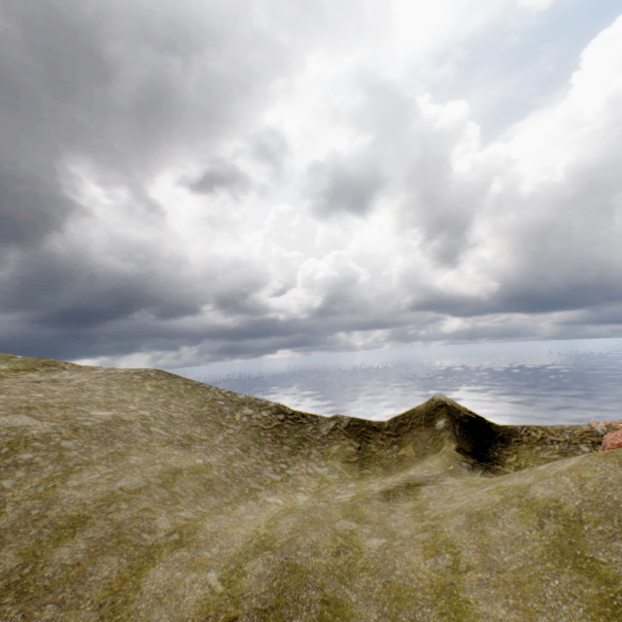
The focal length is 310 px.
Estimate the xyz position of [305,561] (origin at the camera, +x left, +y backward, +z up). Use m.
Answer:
(0.17, -9.62, -7.74)

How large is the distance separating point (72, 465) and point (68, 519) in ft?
13.0

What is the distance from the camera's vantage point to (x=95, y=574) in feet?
29.9

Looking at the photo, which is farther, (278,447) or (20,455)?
(278,447)

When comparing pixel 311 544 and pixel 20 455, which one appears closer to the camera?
pixel 311 544

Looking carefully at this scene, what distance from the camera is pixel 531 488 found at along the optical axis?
11.1m

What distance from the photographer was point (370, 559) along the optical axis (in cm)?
988

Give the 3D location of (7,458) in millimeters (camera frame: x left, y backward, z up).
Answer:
(13222, -13539, -6410)

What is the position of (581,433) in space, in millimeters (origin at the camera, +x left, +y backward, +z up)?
(-23050, -26484, -10470)

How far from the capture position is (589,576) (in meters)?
7.22

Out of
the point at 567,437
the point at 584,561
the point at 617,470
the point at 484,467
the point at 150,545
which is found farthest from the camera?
the point at 567,437

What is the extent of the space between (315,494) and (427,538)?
11086 mm

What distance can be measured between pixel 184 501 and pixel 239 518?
2684 mm

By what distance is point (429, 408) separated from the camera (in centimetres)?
2941

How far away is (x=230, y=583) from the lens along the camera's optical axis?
346 inches

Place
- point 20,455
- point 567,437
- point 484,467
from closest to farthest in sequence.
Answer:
1. point 20,455
2. point 484,467
3. point 567,437

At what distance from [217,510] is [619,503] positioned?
1423 centimetres

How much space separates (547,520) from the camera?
29.5ft

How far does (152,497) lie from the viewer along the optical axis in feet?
43.0

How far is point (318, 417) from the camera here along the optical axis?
1253 inches

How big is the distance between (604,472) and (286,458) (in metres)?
20.8

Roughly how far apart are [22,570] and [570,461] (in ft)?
58.4

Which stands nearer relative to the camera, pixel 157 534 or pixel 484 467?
pixel 157 534
